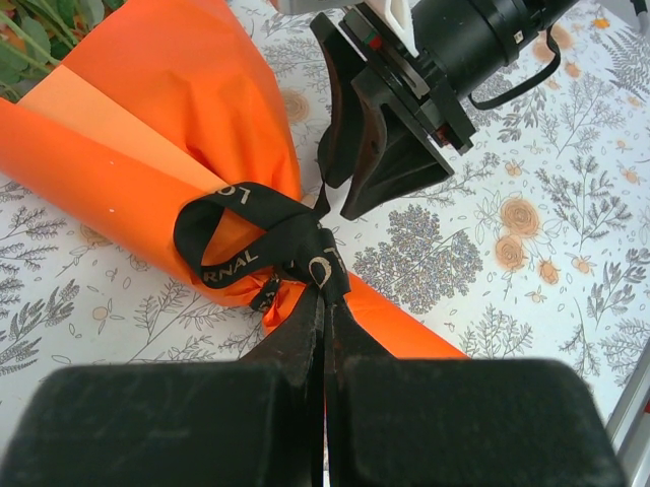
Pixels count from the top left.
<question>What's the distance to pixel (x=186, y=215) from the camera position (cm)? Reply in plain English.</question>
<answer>The camera sees pixel (x=186, y=215) at a depth of 23.8 cm.</answer>
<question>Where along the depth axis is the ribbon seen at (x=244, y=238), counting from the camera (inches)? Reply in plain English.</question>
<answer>From where the picture was taken, the ribbon seen at (x=244, y=238) is about 9.7 in away.</answer>
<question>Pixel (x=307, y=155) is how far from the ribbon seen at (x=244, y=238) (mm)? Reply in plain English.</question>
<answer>distance from the ribbon seen at (x=244, y=238) to pixel (x=307, y=155) is roughly 129 mm</answer>
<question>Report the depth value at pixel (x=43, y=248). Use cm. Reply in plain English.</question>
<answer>Pixel (x=43, y=248) sits 27.6 cm from the camera.</answer>
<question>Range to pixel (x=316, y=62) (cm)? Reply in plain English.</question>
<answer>Pixel (x=316, y=62) sits 39.3 cm from the camera.</answer>
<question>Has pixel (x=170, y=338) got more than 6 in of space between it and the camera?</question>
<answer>yes</answer>
